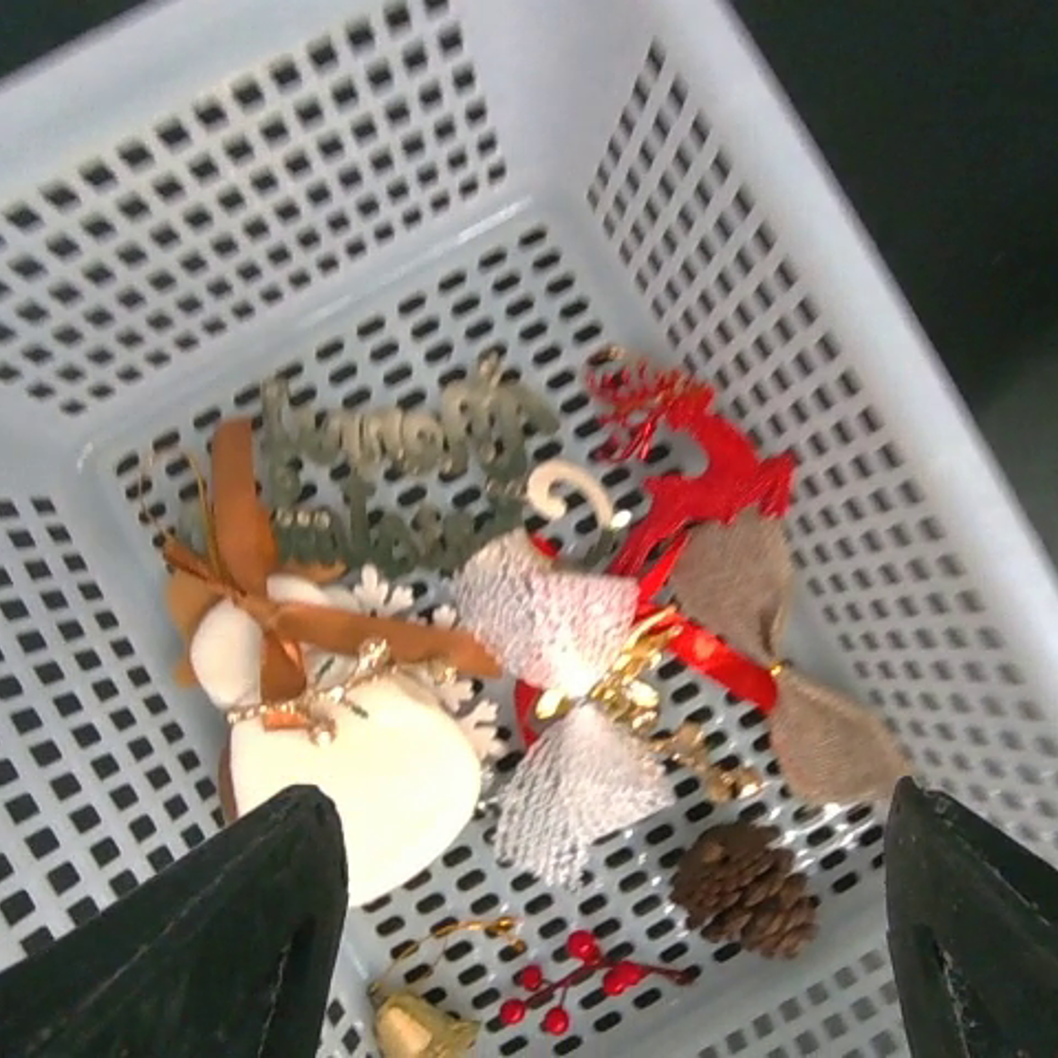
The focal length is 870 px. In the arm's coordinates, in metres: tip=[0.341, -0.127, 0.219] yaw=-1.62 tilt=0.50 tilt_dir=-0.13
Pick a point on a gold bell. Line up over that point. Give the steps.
Gold bell: pixel (417, 1023)
Going straight down, the gripper lands at: (601, 669)
Offset right in the picture ≈ -0.058 m
Offset up in the picture ≈ -0.115 m
Picture right, in the arm's axes = (cos(yaw), sin(yaw)) = (cos(-1.62), sin(-1.62)) = (-0.049, -0.999)
Picture up, in the arm's axes = (-sin(yaw), cos(yaw)) = (0.999, -0.049)
Move = offset right · picture right + offset up · picture up = -0.058 · (-0.049, -0.999) + (-0.115) · (0.999, -0.049) = (-0.112, 0.064) m
Target = tip + move = (0.341, -0.127) + (-0.112, 0.064) = (0.229, -0.063) m
Distance to move = √((-0.112)² + 0.064²) = 0.129 m
Lined up to begin with (within 0.02 m)? 0.129 ≥ 0.02, so no
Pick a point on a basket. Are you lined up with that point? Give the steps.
Basket: pixel (964, 508)
Going straight down, the gripper lands at: (601, 669)
Offset right in the picture ≈ 0.084 m
Offset up in the picture ≈ 0.045 m
Picture right, in the arm's axes = (cos(yaw), sin(yaw)) = (cos(-1.62), sin(-1.62)) = (-0.049, -0.999)
Picture up, in the arm's axes = (-sin(yaw), cos(yaw)) = (0.999, -0.049)
Move = offset right · picture right + offset up · picture up = 0.084 · (-0.049, -0.999) + 0.045 · (0.999, -0.049) = (0.041, -0.086) m
Target = tip + move = (0.341, -0.127) + (0.041, -0.086) = (0.382, -0.213) m
Distance to move = √(0.041² + (-0.086)²) = 0.095 m
Lined up (within 0.02 m)? 0.095 ≥ 0.02, so no
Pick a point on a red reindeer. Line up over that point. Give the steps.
Red reindeer: pixel (693, 472)
Going straight down, the gripper lands at: (601, 669)
Offset right in the picture ≈ 0.031 m
Offset up in the picture ≈ 0.066 m
Picture right, in the arm's axes = (cos(yaw), sin(yaw)) = (cos(-1.62), sin(-1.62)) = (-0.049, -0.999)
Picture up, in the arm's axes = (-sin(yaw), cos(yaw)) = (0.999, -0.049)
Move = offset right · picture right + offset up · picture up = 0.031 · (-0.049, -0.999) + 0.066 · (0.999, -0.049) = (0.064, -0.034) m
Target = tip + move = (0.341, -0.127) + (0.064, -0.034) = (0.405, -0.161) m
Distance to move = √(0.064² + (-0.034)²) = 0.072 m
Lined up to begin with (within 0.02 m)? 0.072 ≥ 0.02, so no
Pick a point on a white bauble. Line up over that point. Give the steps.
White bauble: pixel (351, 776)
Going straight down, the gripper lands at: (601, 669)
Offset right in the picture ≈ -0.077 m
Offset up in the picture ≈ -0.032 m
Picture right, in the arm's axes = (cos(yaw), sin(yaw)) = (cos(-1.62), sin(-1.62)) = (-0.049, -0.999)
Picture up, in the arm's axes = (-sin(yaw), cos(yaw)) = (0.999, -0.049)
Move = offset right · picture right + offset up · picture up = -0.077 · (-0.049, -0.999) + (-0.032) · (0.999, -0.049) = (-0.028, 0.078) m
Target = tip + move = (0.341, -0.127) + (-0.028, 0.078) = (0.313, -0.049) m
Distance to move = √((-0.028)² + 0.078²) = 0.083 m
Lined up to begin with (within 0.02 m)? 0.083 ≥ 0.02, so no
